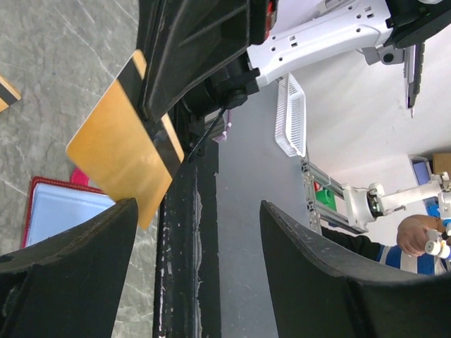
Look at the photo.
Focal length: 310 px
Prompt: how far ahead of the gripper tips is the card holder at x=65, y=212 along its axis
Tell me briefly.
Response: Something like 93 mm.

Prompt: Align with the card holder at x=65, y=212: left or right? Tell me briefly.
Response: Left, no doubt.

